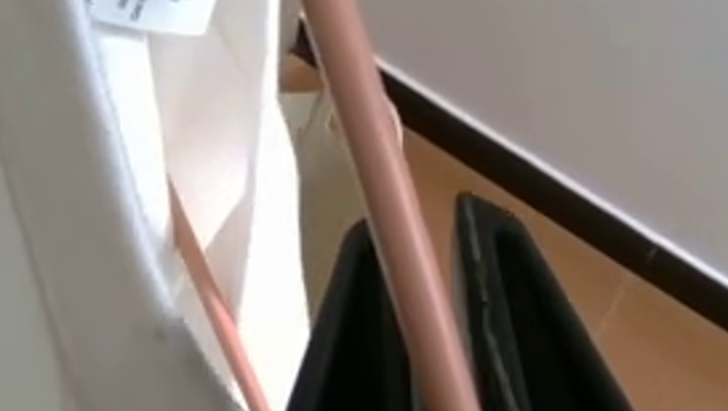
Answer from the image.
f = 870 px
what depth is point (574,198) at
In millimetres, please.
1491 millimetres, roughly.

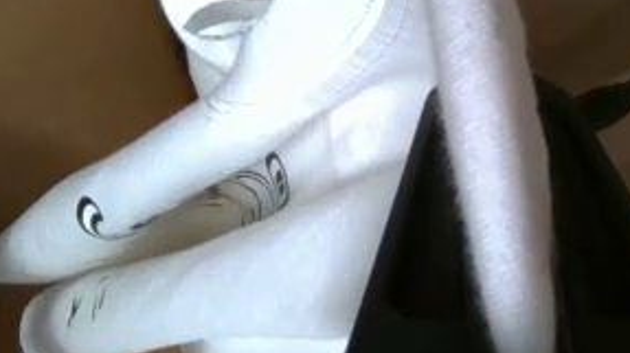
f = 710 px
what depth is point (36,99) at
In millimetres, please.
1166 millimetres, roughly.

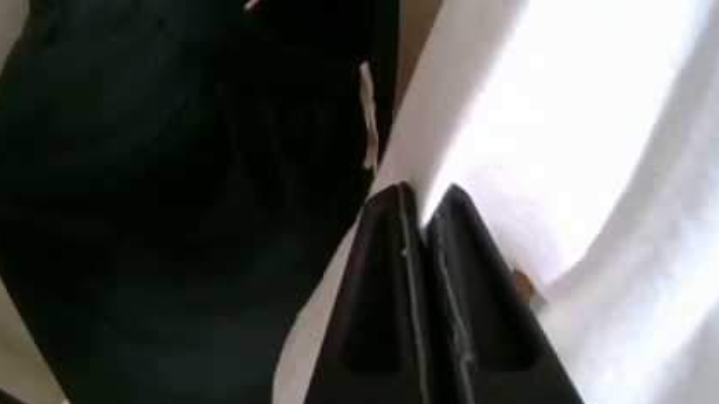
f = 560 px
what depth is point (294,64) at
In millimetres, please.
316 millimetres, roughly.

